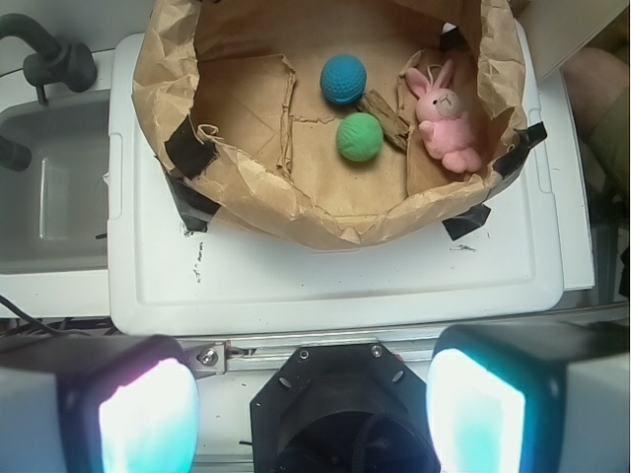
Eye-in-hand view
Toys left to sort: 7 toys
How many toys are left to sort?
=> 7 toys
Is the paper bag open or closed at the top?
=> The paper bag is open at the top.
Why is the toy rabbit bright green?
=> It isn't green; the rabbit is pink.
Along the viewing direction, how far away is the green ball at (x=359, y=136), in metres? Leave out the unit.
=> 0.271
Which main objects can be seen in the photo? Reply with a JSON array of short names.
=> ["paper bag", "blue ball", "green ball", "pink toy rabbit", "black tape", "white lid or board", "grey sink", "tap"]
